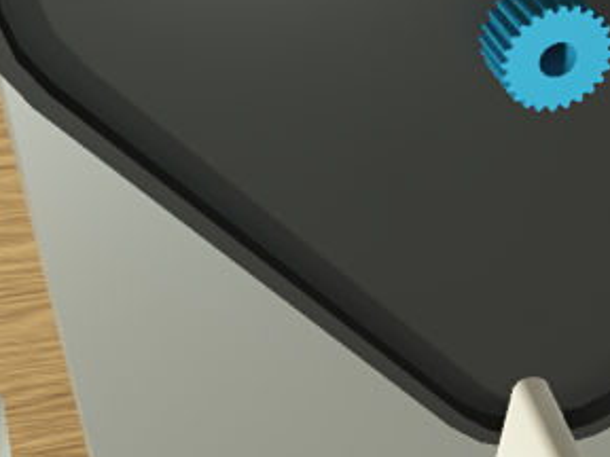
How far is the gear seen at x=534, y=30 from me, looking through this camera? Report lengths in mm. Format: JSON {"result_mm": 244}
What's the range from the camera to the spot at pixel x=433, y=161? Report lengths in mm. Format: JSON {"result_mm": 282}
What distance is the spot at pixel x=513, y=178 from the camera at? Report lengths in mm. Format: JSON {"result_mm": 289}
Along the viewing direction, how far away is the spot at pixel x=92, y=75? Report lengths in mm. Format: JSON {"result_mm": 253}
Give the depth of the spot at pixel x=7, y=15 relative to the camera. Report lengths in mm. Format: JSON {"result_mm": 241}
